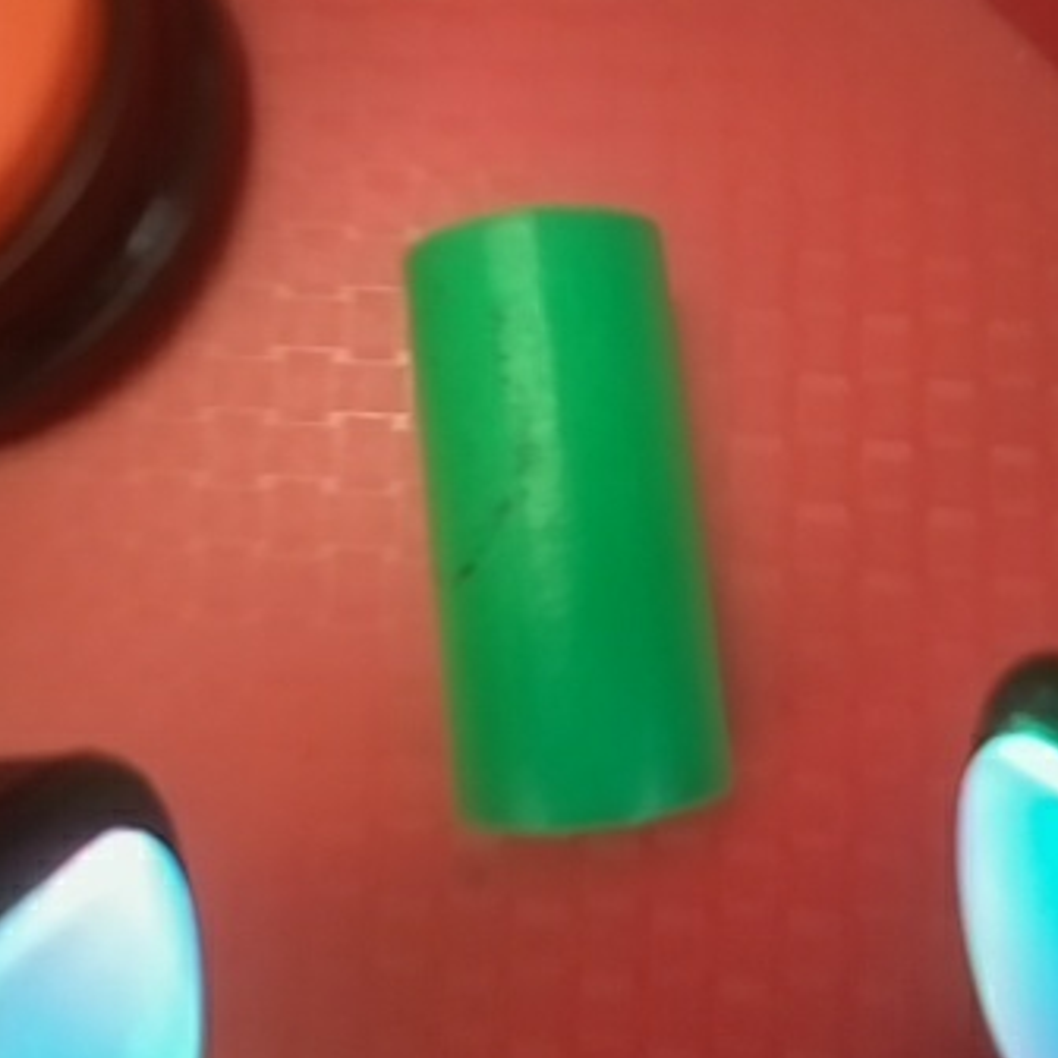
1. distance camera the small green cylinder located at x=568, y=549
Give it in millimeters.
The small green cylinder located at x=568, y=549 lies at roughly 107 mm from the camera.
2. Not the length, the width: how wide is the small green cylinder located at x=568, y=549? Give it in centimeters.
The small green cylinder located at x=568, y=549 is roughly 2.8 cm across.
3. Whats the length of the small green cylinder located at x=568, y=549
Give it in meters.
Tip to tip, the small green cylinder located at x=568, y=549 measures about 0.064 m.
